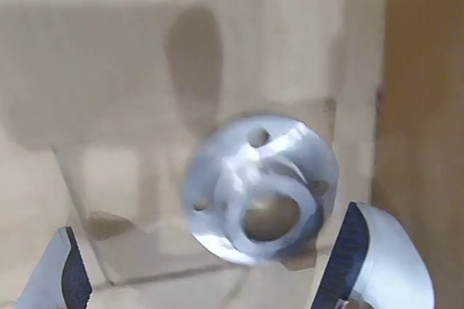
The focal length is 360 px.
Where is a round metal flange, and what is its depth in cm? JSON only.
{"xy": [260, 184], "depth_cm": 12.6}
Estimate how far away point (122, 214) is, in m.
0.14
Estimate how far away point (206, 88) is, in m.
0.12
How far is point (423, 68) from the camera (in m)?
0.09
